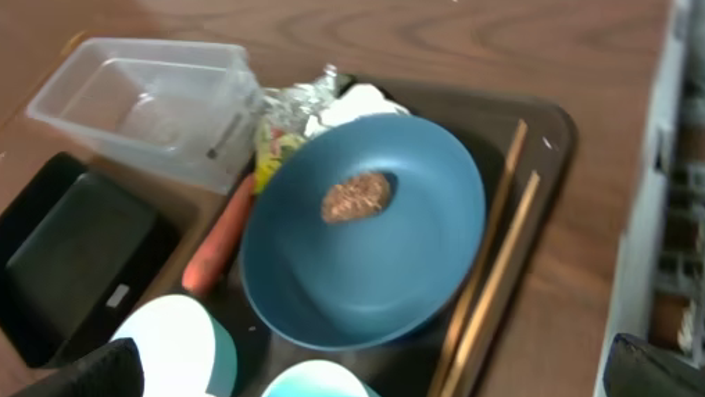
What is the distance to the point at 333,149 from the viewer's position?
1.350 feet

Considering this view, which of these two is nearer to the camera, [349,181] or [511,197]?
[511,197]

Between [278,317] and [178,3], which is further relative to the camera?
[178,3]

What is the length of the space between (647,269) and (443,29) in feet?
1.202

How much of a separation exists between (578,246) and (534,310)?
5.7 cm

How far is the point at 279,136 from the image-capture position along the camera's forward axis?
1.552ft

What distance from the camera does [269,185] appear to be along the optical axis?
0.403 meters

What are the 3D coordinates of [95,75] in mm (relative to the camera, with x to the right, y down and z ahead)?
(-349, -167, 633)

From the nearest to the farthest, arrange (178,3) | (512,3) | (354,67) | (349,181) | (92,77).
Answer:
(349,181)
(512,3)
(354,67)
(92,77)
(178,3)

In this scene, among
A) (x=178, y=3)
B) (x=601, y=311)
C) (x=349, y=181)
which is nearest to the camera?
(x=601, y=311)

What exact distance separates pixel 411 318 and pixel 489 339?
5.5 centimetres

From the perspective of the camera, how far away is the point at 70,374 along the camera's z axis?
0.071 meters

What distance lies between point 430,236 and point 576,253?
0.109 m

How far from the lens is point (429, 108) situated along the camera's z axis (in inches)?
17.24

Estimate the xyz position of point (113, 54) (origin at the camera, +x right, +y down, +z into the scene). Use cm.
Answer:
(-32.1, -19.3, 62.7)

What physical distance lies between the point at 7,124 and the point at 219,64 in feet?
1.880

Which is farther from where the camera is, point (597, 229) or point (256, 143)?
point (256, 143)

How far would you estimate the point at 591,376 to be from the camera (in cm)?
8.9

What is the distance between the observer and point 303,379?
0.871 ft

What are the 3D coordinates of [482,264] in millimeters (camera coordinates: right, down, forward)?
(98, 49, 332)

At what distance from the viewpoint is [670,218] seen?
286 mm

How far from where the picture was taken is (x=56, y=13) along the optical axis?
87.8 centimetres

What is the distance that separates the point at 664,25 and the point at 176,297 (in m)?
0.479
